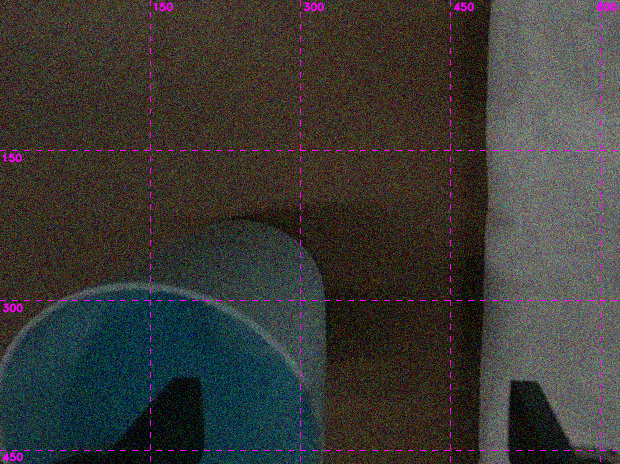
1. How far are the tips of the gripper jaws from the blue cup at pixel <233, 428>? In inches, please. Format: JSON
{"answer_in": 1.8}
